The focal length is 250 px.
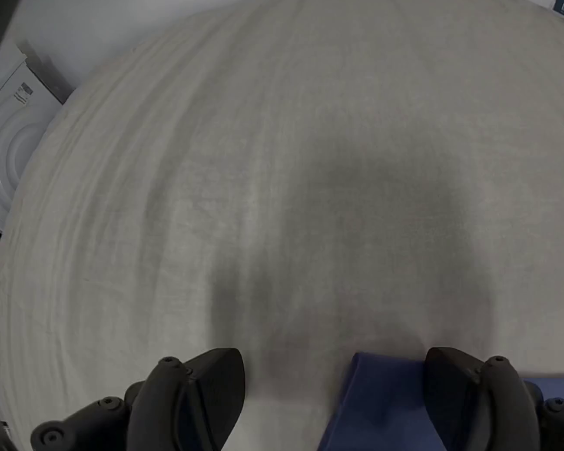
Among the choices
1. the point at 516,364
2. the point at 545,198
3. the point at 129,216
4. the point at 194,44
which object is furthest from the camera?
the point at 194,44

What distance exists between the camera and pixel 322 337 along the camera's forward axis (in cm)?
9.7

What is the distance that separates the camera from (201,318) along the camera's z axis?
117 mm

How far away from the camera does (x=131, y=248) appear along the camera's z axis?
15.2 centimetres

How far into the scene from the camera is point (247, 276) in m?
0.118

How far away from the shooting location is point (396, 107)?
0.136m

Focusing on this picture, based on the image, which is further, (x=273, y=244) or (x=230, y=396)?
(x=273, y=244)

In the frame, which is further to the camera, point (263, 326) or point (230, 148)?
point (230, 148)

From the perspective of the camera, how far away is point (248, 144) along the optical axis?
0.509 ft

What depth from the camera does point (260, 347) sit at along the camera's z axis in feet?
0.337

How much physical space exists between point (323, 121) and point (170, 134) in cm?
13.0

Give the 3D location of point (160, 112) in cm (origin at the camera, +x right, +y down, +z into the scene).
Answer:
(-12.8, -11.3, 21.9)

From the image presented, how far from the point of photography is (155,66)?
1.038 feet

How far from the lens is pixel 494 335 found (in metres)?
0.072

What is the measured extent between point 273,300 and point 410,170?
0.315ft

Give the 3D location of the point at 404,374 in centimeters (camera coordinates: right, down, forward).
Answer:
(5.0, 6.5, 8.3)

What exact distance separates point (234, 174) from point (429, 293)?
124 mm

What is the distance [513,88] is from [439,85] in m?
0.076

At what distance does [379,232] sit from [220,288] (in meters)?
0.082

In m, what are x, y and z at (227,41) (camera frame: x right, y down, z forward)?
(-0.084, -0.240, 0.266)

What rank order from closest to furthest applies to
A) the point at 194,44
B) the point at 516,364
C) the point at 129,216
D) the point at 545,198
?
1. the point at 516,364
2. the point at 545,198
3. the point at 129,216
4. the point at 194,44

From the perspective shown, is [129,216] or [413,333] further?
[129,216]

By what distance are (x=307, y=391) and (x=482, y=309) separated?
8.6cm
